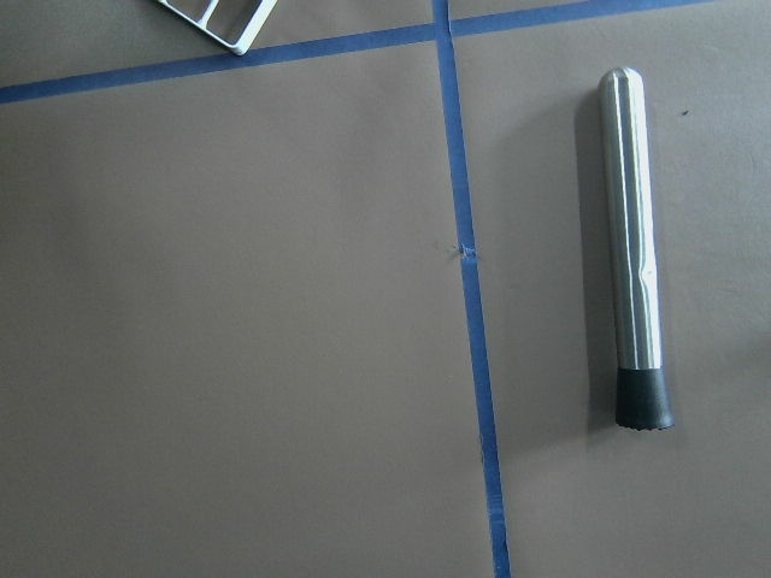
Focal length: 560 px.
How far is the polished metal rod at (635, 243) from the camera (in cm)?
32.1
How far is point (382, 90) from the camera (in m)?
0.339
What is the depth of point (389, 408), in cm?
35.6
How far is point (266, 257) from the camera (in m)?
0.352
